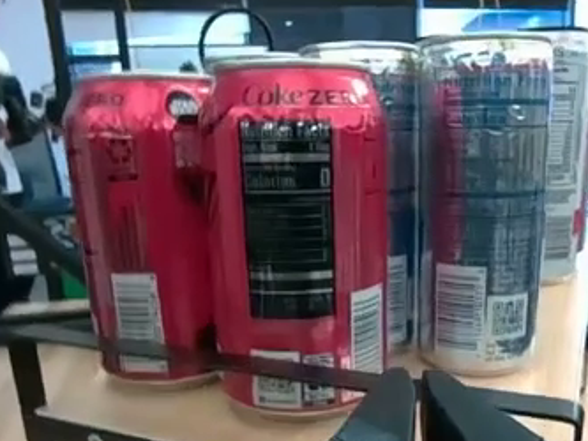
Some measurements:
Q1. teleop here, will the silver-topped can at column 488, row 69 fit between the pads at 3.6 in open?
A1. yes

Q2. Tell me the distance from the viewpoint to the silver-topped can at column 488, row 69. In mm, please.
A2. The depth is 214 mm.

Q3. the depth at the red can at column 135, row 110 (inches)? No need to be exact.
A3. Looks like 8 in.

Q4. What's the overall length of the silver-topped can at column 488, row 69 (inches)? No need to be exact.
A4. About 5 in.

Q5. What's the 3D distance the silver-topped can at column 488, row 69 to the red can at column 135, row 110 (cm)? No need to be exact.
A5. My estimate is 13 cm.

